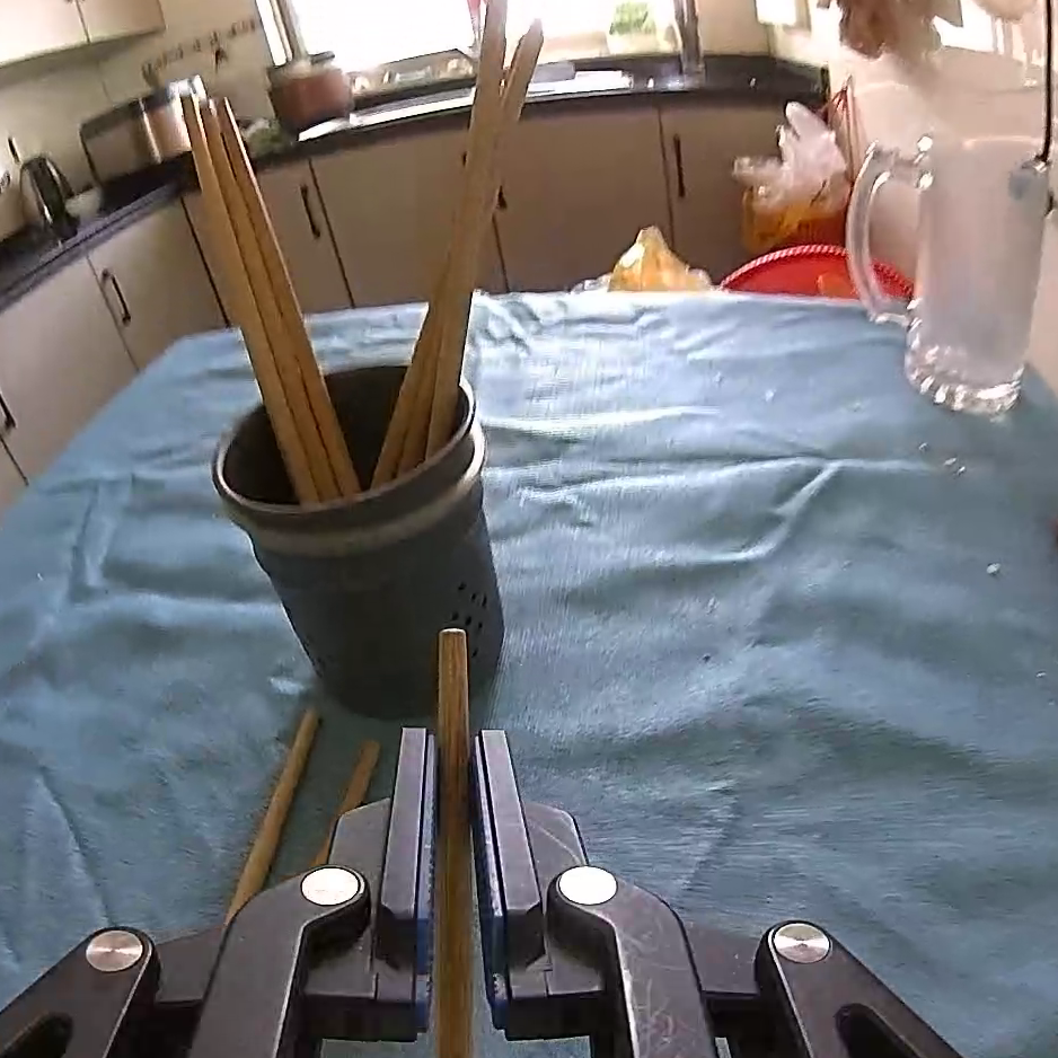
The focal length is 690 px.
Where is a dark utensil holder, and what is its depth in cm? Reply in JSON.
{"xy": [375, 571], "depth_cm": 19.3}
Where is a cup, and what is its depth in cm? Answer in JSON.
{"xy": [982, 214], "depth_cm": 24.4}
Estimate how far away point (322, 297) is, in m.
1.54
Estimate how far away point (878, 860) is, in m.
0.17
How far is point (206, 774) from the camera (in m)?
0.24
